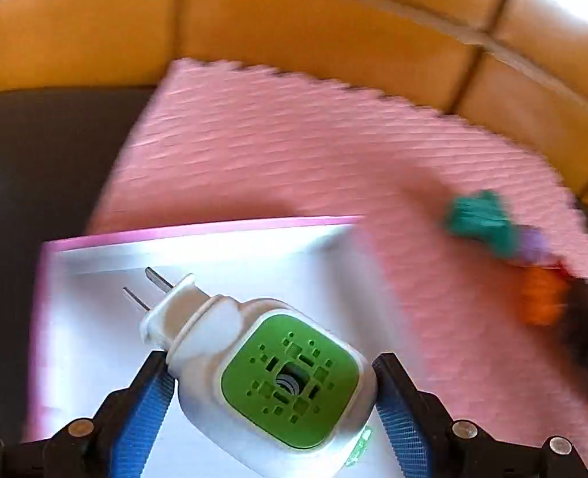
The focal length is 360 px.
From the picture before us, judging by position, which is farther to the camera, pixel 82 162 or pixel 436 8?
pixel 436 8

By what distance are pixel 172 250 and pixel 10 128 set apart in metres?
0.32

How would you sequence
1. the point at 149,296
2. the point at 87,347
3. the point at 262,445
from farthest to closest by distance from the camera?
the point at 149,296
the point at 87,347
the point at 262,445

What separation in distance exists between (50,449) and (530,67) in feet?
1.94

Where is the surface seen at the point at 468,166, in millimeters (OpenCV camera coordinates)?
(210, -89, 385)

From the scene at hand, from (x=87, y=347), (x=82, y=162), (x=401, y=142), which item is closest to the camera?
(x=87, y=347)

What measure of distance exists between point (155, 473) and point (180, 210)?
0.564 feet

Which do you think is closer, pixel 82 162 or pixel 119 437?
pixel 119 437

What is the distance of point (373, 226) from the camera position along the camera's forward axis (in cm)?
27.8

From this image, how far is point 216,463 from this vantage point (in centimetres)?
14.4

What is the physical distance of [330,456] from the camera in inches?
3.33

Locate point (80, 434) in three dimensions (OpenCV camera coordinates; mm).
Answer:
(-49, 45, 62)

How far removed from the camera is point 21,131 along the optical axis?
0.31 m

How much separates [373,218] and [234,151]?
129 millimetres

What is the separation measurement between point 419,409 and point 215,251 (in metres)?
0.16

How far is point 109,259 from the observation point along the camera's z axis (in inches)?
7.31

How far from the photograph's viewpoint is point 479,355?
22.6 cm

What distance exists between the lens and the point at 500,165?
416 mm

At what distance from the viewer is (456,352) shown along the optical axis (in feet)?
0.73

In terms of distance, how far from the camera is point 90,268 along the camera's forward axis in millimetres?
185

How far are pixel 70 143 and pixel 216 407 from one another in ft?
1.08

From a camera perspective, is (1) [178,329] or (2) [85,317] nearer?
(1) [178,329]

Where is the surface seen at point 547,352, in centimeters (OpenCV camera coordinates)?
(22.8, 9.5, 24.4)
